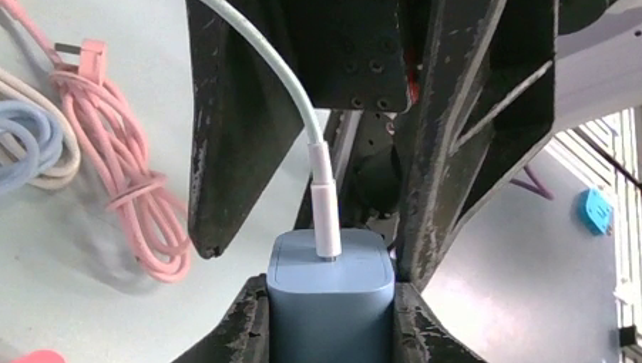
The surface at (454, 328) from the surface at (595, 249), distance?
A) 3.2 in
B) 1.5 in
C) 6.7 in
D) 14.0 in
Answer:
D) 14.0 in
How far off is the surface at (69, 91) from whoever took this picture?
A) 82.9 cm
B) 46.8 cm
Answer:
B) 46.8 cm
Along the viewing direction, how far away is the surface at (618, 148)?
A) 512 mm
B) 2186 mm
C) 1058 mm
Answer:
C) 1058 mm
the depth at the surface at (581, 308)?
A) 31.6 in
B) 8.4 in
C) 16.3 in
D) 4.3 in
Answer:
A) 31.6 in
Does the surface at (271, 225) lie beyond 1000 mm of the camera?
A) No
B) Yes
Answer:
A) No
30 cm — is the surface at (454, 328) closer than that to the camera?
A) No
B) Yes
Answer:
A) No
